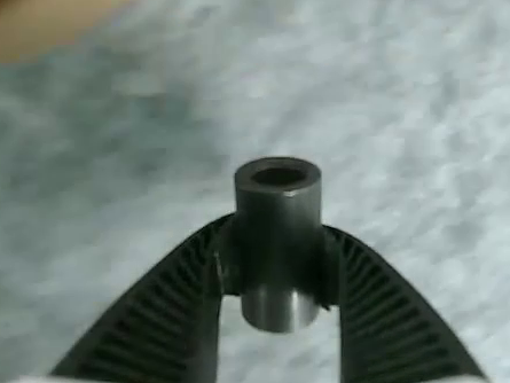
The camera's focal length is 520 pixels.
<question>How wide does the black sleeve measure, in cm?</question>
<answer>2.2</answer>
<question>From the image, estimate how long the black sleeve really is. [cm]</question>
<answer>3.9</answer>
